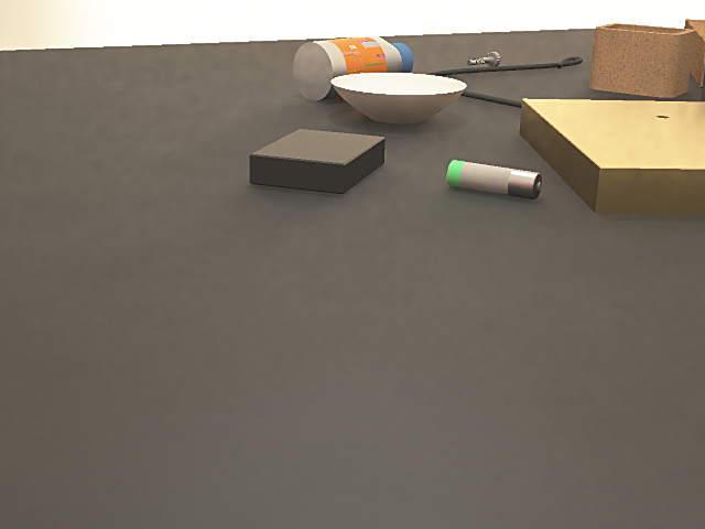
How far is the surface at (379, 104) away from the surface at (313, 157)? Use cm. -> 17
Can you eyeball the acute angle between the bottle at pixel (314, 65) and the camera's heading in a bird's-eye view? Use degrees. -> 44
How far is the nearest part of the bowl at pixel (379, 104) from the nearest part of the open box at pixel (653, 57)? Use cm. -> 19
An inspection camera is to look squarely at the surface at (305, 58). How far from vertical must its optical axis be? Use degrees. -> 90
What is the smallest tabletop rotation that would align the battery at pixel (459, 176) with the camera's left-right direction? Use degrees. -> 30
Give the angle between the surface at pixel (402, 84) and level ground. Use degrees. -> 47
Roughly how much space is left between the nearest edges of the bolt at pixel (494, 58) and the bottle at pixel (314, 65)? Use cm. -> 13
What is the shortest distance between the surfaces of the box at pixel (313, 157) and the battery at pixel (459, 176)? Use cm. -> 5
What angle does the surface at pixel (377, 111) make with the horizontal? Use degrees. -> 37
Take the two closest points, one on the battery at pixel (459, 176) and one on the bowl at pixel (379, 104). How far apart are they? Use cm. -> 14
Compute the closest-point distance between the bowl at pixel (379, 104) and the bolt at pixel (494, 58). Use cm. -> 21
